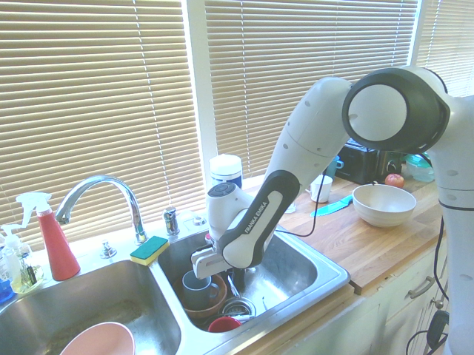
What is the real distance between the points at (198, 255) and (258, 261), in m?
0.21
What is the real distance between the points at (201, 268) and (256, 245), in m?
0.25
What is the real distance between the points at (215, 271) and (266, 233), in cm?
29.2
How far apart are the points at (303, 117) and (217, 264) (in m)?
0.47
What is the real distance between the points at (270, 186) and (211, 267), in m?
0.36
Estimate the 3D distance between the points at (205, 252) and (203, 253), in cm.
0.6
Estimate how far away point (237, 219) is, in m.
0.65
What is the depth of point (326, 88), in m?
0.46
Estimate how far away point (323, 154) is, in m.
0.50
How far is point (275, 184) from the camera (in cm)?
51.4
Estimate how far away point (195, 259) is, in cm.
75.1
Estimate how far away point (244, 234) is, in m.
0.57
